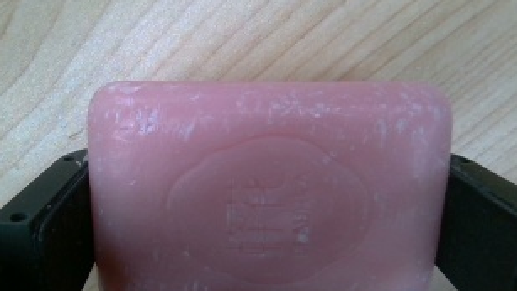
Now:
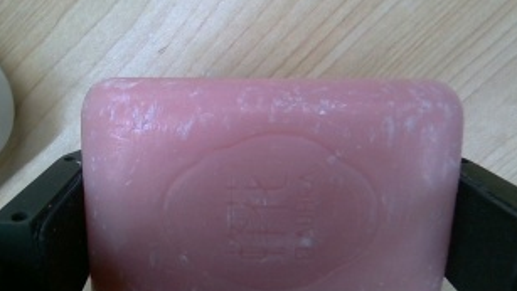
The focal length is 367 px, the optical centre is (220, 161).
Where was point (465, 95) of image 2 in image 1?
hidden
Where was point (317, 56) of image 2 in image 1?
hidden
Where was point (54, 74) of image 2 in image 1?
out of view
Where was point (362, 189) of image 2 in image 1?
moved
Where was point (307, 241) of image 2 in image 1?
moved
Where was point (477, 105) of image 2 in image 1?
hidden
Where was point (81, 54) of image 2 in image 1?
out of view
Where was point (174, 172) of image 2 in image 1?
moved
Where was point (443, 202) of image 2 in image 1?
moved
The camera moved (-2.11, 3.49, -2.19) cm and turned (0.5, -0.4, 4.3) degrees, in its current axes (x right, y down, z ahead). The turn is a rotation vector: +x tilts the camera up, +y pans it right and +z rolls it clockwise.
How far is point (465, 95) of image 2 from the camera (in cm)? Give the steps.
Same point in image 1: hidden, so can't triangulate
Depth by eye ≈ 12.7 cm
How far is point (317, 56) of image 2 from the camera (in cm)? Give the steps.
Same point in image 1: hidden, so can't triangulate
Depth by eye ≈ 12.6 cm
